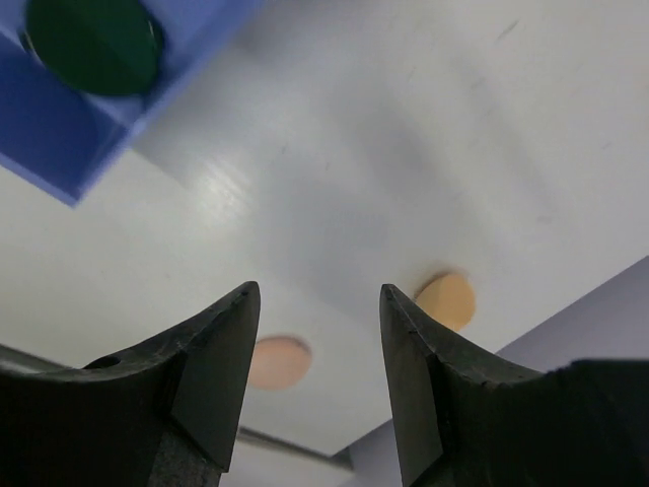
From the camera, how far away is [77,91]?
0.600 ft

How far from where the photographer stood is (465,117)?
0.236 m

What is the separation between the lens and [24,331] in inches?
10.61

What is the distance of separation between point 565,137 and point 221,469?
270mm

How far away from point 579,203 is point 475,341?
157 millimetres

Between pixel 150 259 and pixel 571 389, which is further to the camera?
pixel 150 259

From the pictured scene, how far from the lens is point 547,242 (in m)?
0.315

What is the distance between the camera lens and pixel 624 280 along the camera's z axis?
1.239 feet

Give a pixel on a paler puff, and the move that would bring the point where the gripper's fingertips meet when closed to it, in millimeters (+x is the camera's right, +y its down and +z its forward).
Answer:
(279, 362), offset (-40, 83, 185)

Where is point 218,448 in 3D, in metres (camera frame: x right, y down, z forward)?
(-0.029, 0.053, 0.100)

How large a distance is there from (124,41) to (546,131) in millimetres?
241

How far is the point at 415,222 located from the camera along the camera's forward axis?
0.277 metres

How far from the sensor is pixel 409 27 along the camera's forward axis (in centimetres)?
20.0

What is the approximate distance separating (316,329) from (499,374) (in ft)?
0.878

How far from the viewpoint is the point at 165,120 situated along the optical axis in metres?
0.204

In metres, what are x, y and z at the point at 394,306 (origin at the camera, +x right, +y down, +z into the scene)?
(0.018, 0.019, 0.116)

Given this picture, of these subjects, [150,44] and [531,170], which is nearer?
[150,44]
